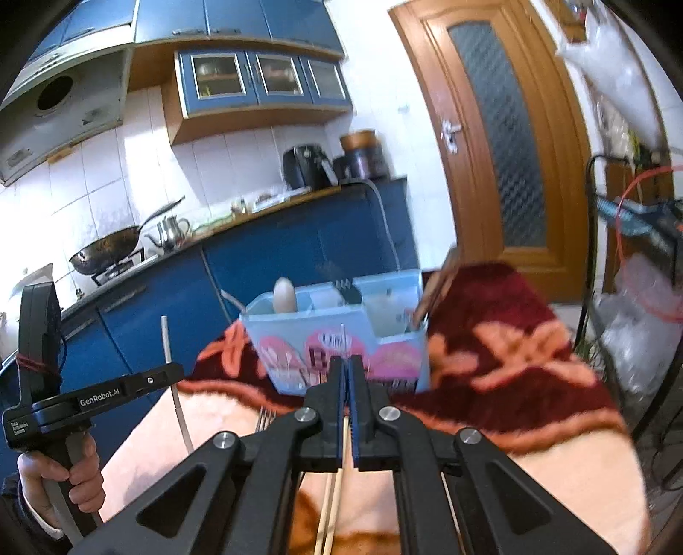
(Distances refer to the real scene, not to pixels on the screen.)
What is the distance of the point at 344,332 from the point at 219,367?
0.892 feet

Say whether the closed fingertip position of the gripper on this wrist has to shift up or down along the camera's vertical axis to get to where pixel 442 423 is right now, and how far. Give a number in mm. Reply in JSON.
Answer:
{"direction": "down", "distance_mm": 75}

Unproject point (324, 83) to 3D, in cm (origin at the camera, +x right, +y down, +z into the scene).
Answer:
(-10.9, -128.8, 118.9)

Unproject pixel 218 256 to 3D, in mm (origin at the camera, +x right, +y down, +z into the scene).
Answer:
(-391, -126, 756)

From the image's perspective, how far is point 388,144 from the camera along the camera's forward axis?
55.51 inches

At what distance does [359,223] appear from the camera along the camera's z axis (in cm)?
121.7

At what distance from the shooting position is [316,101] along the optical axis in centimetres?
117.2

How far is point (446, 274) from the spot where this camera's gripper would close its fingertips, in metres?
0.10

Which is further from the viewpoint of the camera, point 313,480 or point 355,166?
point 355,166

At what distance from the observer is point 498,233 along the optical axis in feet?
3.88

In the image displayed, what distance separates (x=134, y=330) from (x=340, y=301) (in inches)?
26.49

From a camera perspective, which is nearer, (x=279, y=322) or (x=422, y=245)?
(x=279, y=322)

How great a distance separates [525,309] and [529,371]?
126mm

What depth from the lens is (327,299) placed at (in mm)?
292

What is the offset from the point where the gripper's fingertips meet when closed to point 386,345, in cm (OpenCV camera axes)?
(3.9, 0.7, 9.8)

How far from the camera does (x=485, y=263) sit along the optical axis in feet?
1.55

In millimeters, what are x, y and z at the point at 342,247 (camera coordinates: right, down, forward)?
(3, -219, 1153)

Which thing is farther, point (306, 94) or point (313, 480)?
point (306, 94)

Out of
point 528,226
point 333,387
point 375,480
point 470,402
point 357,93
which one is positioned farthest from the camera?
point 357,93

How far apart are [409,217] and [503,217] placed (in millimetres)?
600

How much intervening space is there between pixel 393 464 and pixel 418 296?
0.20m

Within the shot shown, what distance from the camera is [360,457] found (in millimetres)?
66

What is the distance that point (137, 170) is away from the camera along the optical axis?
0.84 m

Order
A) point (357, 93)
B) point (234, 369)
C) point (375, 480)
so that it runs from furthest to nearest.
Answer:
point (357, 93) → point (234, 369) → point (375, 480)

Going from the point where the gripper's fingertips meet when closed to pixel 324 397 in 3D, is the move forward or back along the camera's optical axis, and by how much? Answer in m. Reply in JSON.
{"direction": "back", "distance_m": 0.039}

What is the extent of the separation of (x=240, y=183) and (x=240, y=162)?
0.411 ft

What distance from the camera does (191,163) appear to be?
1.04 metres
